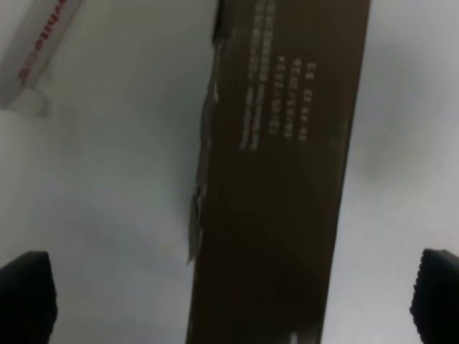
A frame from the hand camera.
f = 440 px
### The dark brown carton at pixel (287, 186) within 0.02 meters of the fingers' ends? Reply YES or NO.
NO.

